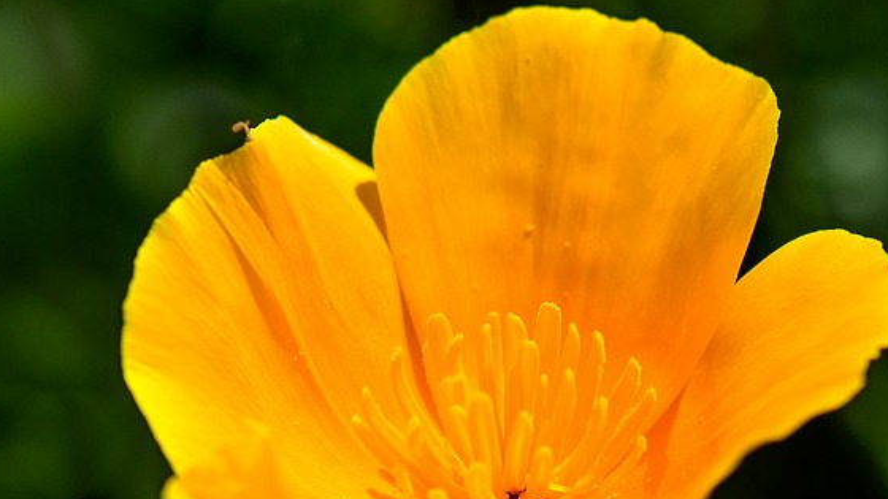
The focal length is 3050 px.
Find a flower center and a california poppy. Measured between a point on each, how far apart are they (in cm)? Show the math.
Flower center: pixel (509, 430), depth ≈ 20.9 cm
California poppy: pixel (495, 331), depth ≈ 20.7 cm
Difference in the image plane ≈ 0.7 cm
Depth difference = 20.9 − 20.7 = 0.2 cm
Straight-line distance = √(difference in the image plane² + depth difference²) = √(0.7² + 0.2²) = 0.7 cm
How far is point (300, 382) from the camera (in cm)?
20.6
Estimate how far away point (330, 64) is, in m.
0.296
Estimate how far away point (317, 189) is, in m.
0.202
